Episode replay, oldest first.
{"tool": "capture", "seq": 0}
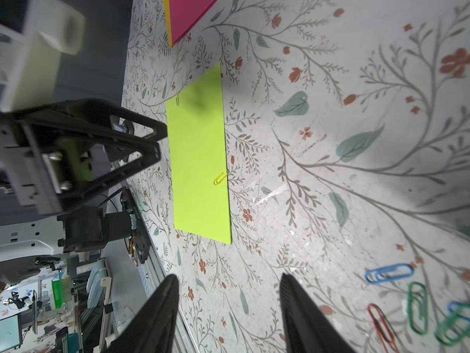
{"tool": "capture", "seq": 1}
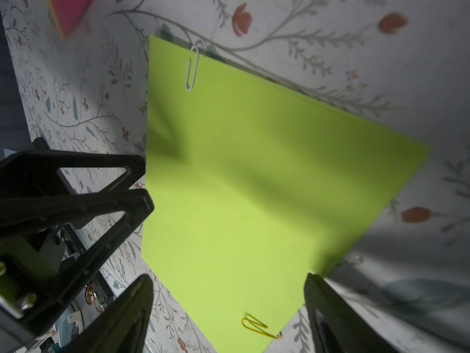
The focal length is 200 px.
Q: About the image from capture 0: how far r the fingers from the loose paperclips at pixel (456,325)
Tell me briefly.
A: Looks like 124 millimetres.
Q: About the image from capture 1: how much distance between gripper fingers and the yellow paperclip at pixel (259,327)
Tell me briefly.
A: Looks like 67 millimetres.
